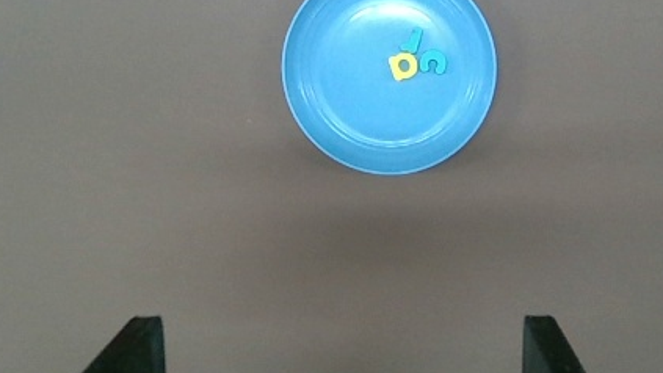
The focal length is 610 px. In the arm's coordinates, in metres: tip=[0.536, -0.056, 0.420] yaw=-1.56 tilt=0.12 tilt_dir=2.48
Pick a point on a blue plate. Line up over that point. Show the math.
Blue plate: at (387, 54)
Going straight down, the gripper lands at: (405, 85)
Offset right in the image ~ -0.017 m
Offset up in the image ~ 0.029 m
Image right, in the arm's axes = (cos(yaw), sin(yaw)) = (cos(-1.56), sin(-1.56)) = (0.011, -1.000)
Image up, in the arm's axes = (-sin(yaw), cos(yaw)) = (1.000, 0.011)
Move = offset right * image right + offset up * image up = -0.017 * (0.011, -1.000) + 0.029 * (1.000, 0.011) = (0.029, 0.017) m
Target = tip + move = (0.536, -0.056) + (0.029, 0.017) = (0.565, -0.039) m
Distance to move = sqrt(0.029**2 + 0.017**2) = 0.034 m
Lined up before the move (within 0.02 m)? 0.034 >= 0.02, so no
